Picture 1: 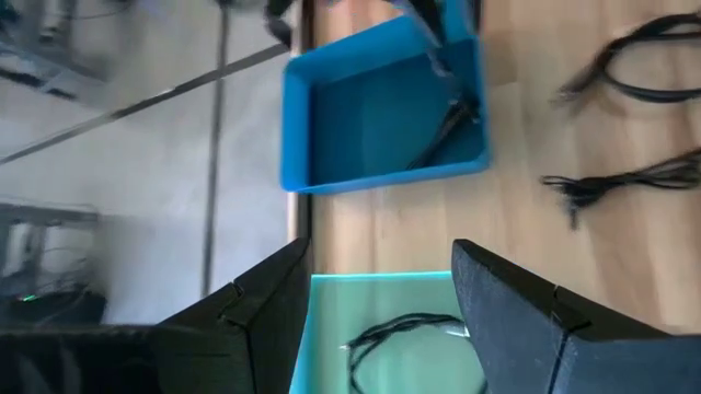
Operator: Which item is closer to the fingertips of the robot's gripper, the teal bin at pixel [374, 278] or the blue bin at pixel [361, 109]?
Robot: The teal bin
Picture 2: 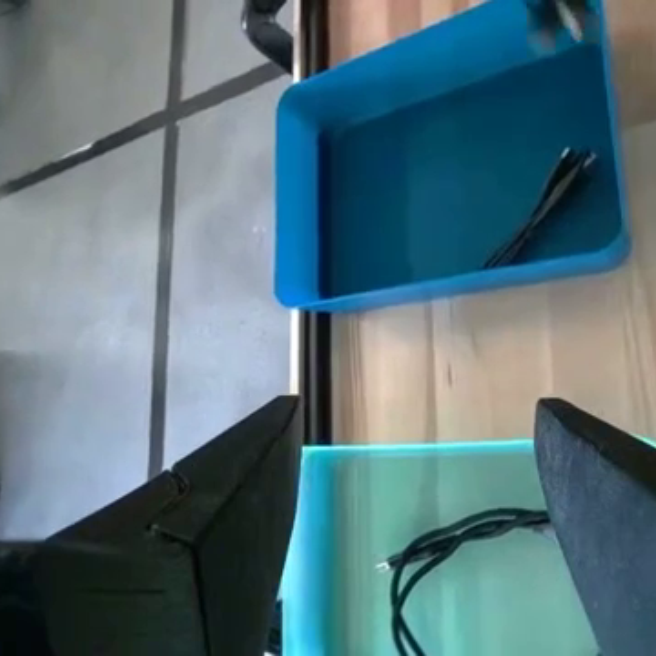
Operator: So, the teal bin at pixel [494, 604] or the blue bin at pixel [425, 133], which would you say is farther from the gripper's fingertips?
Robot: The blue bin
